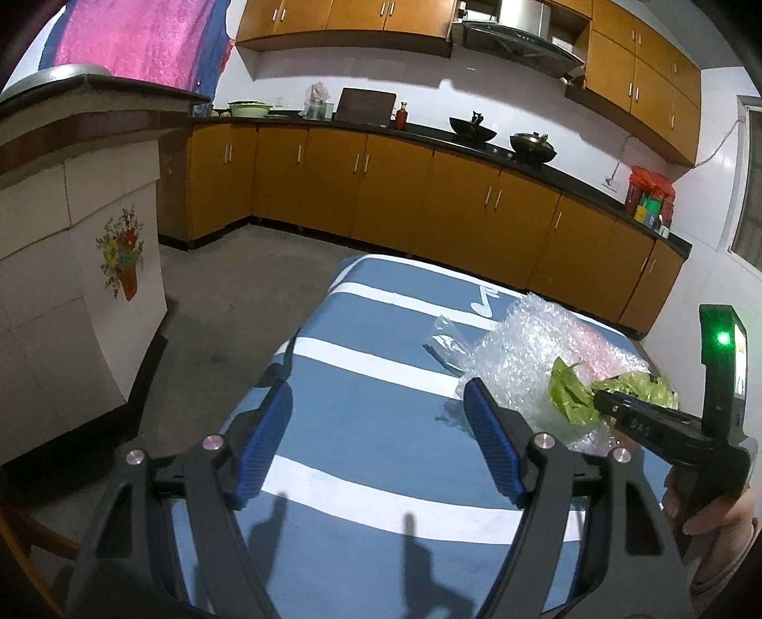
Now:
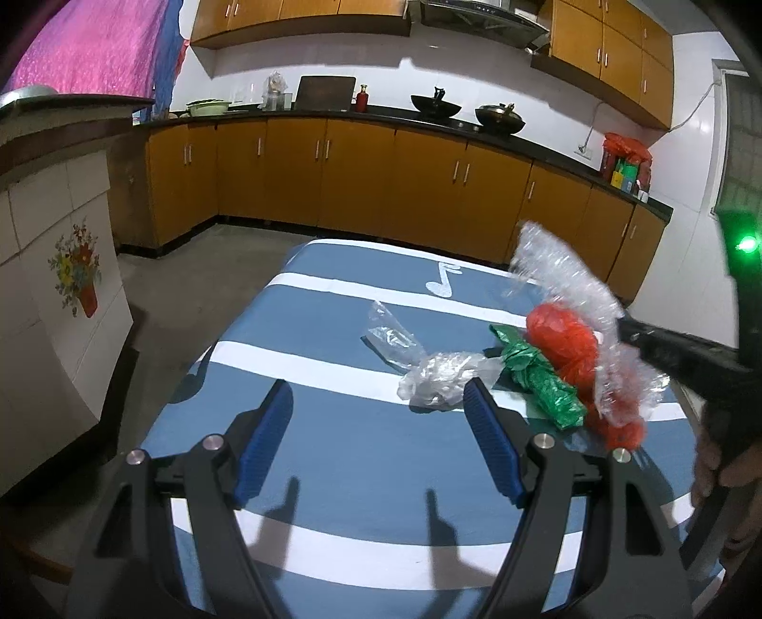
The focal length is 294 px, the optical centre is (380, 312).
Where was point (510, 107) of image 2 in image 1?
[544, 138]
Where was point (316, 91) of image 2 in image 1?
[357, 104]
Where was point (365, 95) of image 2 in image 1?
[405, 113]
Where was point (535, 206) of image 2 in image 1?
[560, 236]
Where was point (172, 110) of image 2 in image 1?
[214, 107]
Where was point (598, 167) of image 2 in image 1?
[623, 200]
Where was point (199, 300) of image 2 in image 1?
[231, 297]
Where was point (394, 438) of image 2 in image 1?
[455, 425]
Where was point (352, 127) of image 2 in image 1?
[391, 144]
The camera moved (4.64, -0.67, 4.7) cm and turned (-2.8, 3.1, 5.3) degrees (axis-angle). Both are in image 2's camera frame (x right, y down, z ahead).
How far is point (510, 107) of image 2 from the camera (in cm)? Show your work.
In image 1: (544, 138)
Lens distortion: too large to triangulate
Depth ≈ 120.3 cm
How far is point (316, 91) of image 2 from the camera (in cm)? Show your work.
In image 1: (357, 104)
Lens distortion: too large to triangulate
Depth ≈ 155.9 cm
